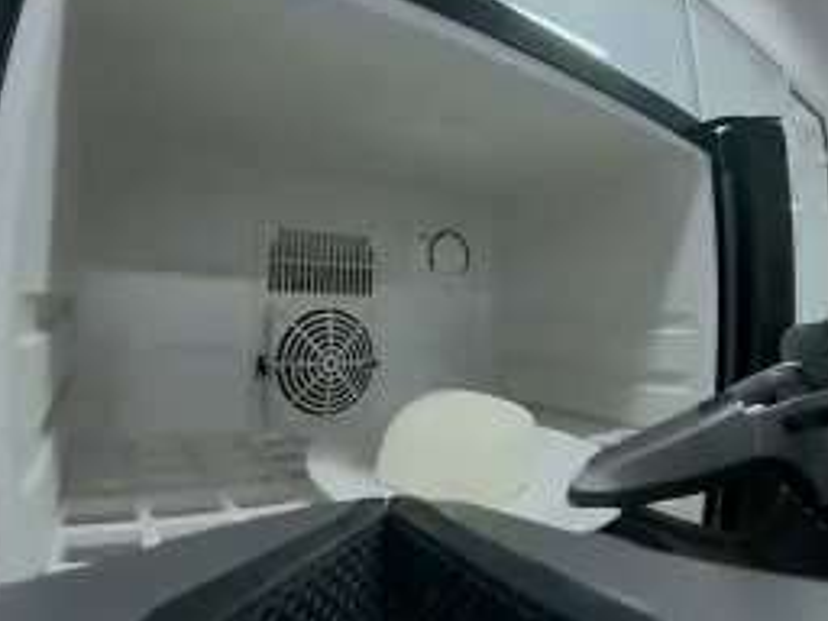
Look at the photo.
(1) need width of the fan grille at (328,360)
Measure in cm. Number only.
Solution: 7.6
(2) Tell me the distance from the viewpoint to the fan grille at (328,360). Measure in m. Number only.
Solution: 0.348
